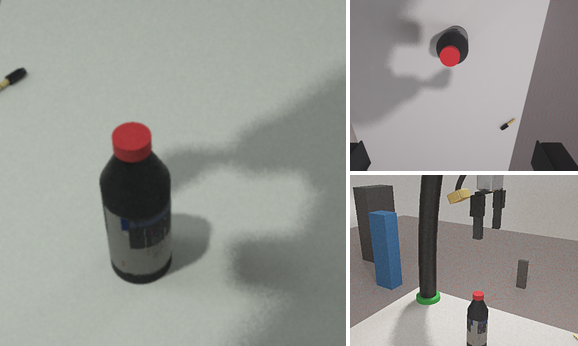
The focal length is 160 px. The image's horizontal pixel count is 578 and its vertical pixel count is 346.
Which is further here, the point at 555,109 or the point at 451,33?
the point at 555,109

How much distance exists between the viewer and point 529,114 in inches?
61.17

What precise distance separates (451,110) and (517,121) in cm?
20.9

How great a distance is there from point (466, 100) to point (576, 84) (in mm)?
1370

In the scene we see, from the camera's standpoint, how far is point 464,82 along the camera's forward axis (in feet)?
1.430

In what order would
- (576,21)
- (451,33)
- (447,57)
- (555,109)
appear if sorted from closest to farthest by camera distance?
(447,57)
(451,33)
(576,21)
(555,109)

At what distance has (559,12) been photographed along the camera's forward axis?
1.149 meters

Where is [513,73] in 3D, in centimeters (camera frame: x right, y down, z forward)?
(13.1, -3.3, 42.1)

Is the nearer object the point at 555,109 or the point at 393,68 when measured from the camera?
the point at 393,68

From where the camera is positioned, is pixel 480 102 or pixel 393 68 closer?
pixel 393 68

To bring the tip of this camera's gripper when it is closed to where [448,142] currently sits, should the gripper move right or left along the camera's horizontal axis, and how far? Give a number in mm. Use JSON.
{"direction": "left", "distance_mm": 45}

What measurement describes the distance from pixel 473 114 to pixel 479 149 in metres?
0.154

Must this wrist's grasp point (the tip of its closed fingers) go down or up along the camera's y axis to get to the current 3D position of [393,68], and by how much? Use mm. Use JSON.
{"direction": "up", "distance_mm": 87}

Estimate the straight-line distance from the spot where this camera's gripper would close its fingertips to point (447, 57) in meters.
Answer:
0.163

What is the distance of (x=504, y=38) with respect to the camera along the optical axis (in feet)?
1.252

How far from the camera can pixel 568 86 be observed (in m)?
1.415

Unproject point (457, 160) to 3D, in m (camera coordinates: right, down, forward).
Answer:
(-0.025, 0.274, 0.576)

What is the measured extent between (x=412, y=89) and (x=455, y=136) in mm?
209

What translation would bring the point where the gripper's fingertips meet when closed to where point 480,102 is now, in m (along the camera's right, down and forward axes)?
(0.056, 0.009, 0.366)

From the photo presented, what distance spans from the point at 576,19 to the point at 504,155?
1.180 m

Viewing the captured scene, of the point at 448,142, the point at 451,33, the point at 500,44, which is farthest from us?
the point at 448,142

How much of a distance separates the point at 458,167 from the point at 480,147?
135mm

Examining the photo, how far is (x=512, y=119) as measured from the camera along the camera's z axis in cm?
48.9

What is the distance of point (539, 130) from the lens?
164.1cm

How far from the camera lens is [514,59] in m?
0.405

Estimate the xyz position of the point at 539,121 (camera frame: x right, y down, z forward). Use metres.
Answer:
(0.763, 0.364, 1.592)

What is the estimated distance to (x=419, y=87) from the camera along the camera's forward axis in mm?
445
